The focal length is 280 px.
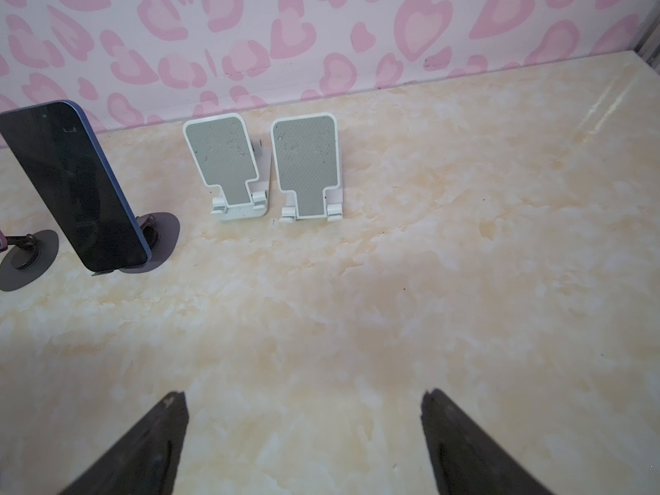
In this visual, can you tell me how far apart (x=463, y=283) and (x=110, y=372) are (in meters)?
0.345

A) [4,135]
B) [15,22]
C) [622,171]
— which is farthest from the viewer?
[15,22]

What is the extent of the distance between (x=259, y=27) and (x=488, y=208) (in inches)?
14.48

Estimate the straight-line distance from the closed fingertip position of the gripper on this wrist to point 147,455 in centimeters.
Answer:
4.5

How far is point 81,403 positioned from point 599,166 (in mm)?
559

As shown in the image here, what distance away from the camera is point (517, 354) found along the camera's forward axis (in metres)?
0.235

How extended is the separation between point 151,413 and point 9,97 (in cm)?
68.4

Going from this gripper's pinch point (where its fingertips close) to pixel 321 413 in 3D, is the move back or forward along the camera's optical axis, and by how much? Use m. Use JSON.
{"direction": "forward", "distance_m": 0.129}

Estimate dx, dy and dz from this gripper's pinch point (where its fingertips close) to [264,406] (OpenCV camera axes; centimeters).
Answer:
(-4.5, 7.4, 13.3)

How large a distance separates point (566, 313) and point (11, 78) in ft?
2.616

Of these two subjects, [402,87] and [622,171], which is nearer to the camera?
[622,171]

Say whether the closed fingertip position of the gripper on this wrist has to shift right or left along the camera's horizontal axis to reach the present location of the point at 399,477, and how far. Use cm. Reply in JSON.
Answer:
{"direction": "right", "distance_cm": 5.9}

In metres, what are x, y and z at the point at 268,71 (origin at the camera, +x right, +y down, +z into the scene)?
(-0.098, -0.256, 0.425)

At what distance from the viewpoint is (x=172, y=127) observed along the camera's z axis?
43.5 cm

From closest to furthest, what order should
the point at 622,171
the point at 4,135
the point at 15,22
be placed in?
the point at 4,135
the point at 622,171
the point at 15,22

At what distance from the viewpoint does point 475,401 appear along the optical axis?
221 mm

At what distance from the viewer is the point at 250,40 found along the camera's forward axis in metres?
0.390

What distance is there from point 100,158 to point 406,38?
0.408 metres

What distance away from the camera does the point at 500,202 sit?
0.306 m

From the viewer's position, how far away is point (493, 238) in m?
0.286

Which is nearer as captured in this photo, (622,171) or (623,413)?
(623,413)

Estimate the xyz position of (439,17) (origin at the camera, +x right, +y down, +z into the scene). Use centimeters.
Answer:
(14.1, -28.5, 38.6)

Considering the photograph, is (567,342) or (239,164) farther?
(239,164)

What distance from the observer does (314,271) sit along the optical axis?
284mm

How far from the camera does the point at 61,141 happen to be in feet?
0.681

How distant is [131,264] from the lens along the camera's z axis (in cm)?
26.6

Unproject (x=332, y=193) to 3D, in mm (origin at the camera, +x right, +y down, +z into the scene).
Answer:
(1, -57, 317)
